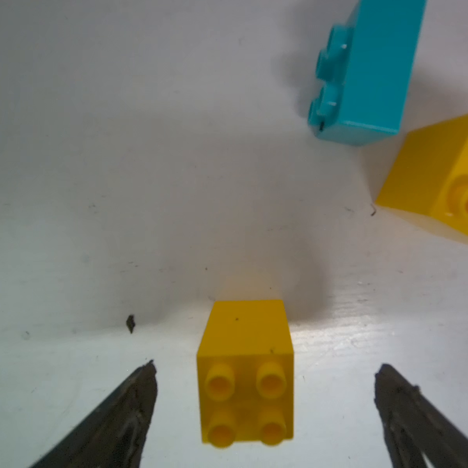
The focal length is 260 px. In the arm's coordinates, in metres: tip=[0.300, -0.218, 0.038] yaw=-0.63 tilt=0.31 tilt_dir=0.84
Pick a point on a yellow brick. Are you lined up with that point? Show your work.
Yellow brick: at (245, 377)
Where the gripper would land: (266, 379)
Offset right in the image: about -0.007 m
Offset up in the image: about 0.007 m
Image right, in the arm's axes = (cos(yaw), sin(yaw)) = (cos(-0.63), sin(-0.63)) = (0.808, -0.589)
Image up, in the arm's axes = (-sin(yaw), cos(yaw)) = (0.589, 0.808)
Move = offset right * image right + offset up * image up = -0.007 * (0.808, -0.589) + 0.007 * (0.589, 0.808) = (-0.002, 0.010) m
Goal = tip + move = (0.300, -0.218) + (-0.002, 0.010) = (0.298, -0.208) m
Length of the move = sqrt((-0.002)^2 + 0.010^2) = 0.010 m
Lined up (within 0.02 m)? 0.010 < 0.02, so yes
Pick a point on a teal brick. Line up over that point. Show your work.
Teal brick: at (365, 73)
Where the gripper would land: (266, 379)
Offset right in the image: about 0.031 m
Offset up in the image: about 0.095 m
Image right, in the arm's axes = (cos(yaw), sin(yaw)) = (cos(-0.63), sin(-0.63)) = (0.808, -0.589)
Image up, in the arm's axes = (-sin(yaw), cos(yaw)) = (0.589, 0.808)
Move = offset right * image right + offset up * image up = 0.031 * (0.808, -0.589) + 0.095 * (0.589, 0.808) = (0.081, 0.059) m
Goal = tip + move = (0.300, -0.218) + (0.081, 0.059) = (0.381, -0.159) m
Length of the move = sqrt(0.081^2 + 0.059^2) = 0.100 m
Already lined up (within 0.02 m)? 0.100 >= 0.02, so no
